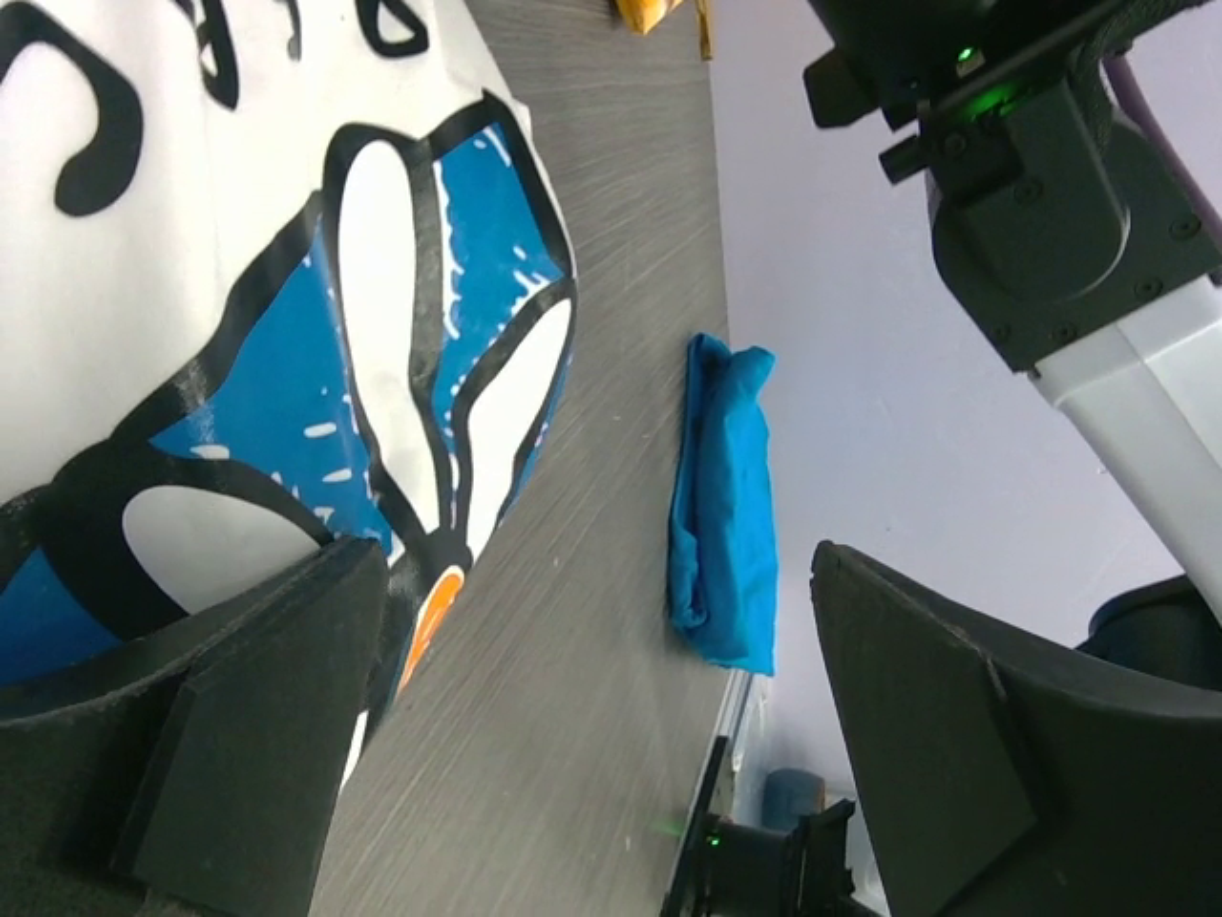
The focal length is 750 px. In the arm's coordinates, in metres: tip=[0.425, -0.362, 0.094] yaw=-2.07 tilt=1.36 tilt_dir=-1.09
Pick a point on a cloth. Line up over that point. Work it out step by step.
Cloth: at (722, 526)
Where the gripper would land: (414, 550)
Gap right in the picture ≈ 0.333 m
Gap up in the picture ≈ 0.002 m
Picture right, in the arm's axes = (cos(yaw), sin(yaw)) = (cos(-2.07), sin(-2.07)) = (-0.479, -0.878)
Picture up, in the arm's axes = (-sin(yaw), cos(yaw)) = (0.878, -0.479)
Move = gap right × picture right + gap up × picture up = 0.333 × (-0.479, -0.878) + 0.002 × (0.878, -0.479) = (-0.158, -0.293) m
Goal = tip + move = (0.425, -0.362) + (-0.158, -0.293) = (0.267, -0.655) m
Distance to move = √((-0.158)² + (-0.293)²) = 0.333 m
Lined up before moving (within 0.02 m)? 0.333 ≥ 0.02, so no
